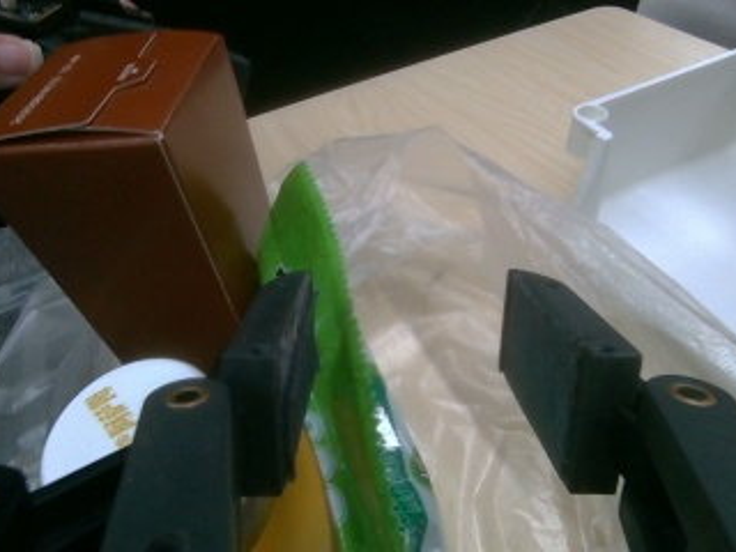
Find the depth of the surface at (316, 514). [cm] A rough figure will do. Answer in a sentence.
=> In this image, the depth of the surface at (316, 514) is roughly 11 cm.
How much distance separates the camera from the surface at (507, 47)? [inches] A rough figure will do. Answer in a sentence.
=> Seen from the camera, the surface at (507, 47) lies at a depth of 21 in.
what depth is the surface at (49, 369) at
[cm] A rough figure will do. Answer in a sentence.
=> The surface at (49, 369) is at a depth of 24 cm.
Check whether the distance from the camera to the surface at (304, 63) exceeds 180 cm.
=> No
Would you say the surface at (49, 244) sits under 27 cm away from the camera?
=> Yes
